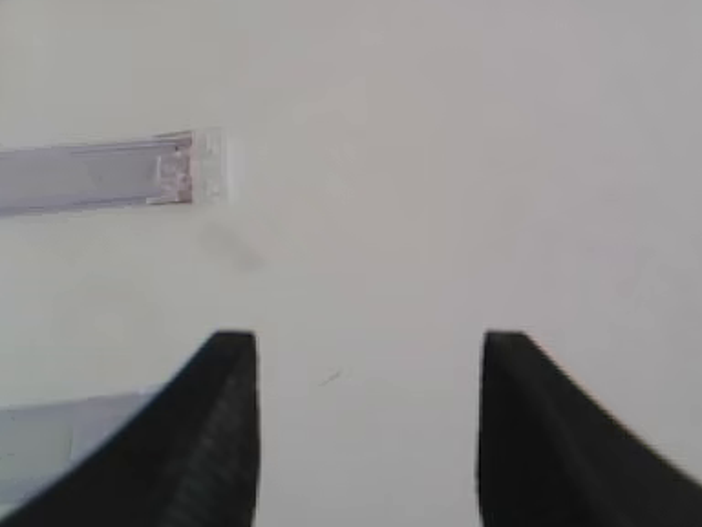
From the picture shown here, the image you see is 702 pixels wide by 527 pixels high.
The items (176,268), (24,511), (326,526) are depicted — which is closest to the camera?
(24,511)

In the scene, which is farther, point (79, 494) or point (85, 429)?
point (85, 429)

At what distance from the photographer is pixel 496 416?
109mm

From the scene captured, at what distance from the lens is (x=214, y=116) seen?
42.7 centimetres

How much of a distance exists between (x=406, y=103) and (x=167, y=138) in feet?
0.383

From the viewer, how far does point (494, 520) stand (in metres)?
0.113

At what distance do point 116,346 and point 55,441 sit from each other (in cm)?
4.2

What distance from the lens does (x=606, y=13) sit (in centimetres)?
47.9

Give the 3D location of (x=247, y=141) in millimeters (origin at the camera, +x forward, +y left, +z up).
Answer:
(418, 49, 57)

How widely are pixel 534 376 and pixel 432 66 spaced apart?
36.6 centimetres

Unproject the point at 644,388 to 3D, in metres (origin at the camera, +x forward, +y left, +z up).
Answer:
(0.354, -0.116, -0.049)

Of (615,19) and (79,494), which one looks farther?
(615,19)

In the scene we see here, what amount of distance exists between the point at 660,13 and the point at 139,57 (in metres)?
0.280

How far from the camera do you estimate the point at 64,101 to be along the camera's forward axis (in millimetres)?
428

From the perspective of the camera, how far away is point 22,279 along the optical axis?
373mm

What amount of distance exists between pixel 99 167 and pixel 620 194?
0.782ft

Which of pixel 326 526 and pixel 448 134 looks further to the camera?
pixel 448 134

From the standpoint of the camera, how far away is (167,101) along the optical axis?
431 millimetres

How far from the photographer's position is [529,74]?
0.450m

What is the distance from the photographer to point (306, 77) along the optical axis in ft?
1.453

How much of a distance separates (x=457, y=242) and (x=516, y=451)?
293 millimetres

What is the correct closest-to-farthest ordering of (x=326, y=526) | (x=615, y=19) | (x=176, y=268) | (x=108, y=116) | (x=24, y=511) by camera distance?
(x=24, y=511) < (x=326, y=526) < (x=176, y=268) < (x=108, y=116) < (x=615, y=19)

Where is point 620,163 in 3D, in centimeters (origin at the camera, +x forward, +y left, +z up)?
(41.8, -12.8, 4.7)
